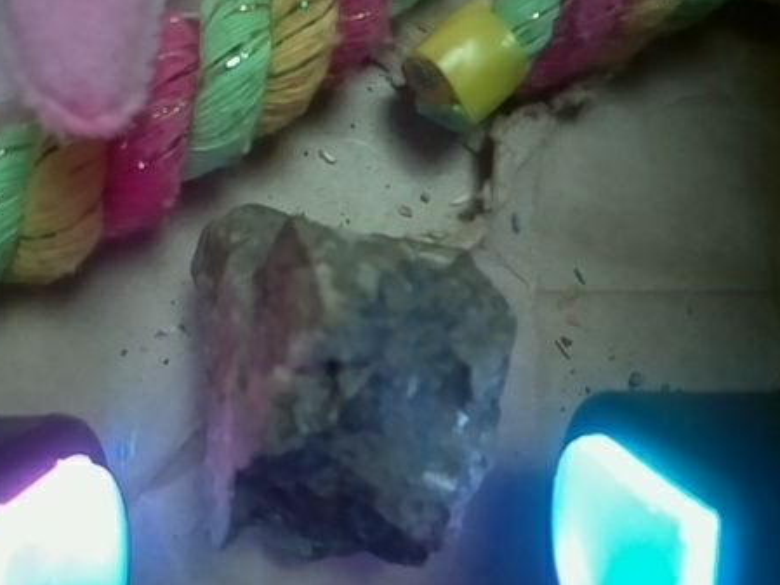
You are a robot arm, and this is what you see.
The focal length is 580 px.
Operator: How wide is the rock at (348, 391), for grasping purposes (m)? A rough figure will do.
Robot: 0.03 metres
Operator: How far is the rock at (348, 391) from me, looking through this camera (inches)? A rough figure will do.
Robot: 2 inches
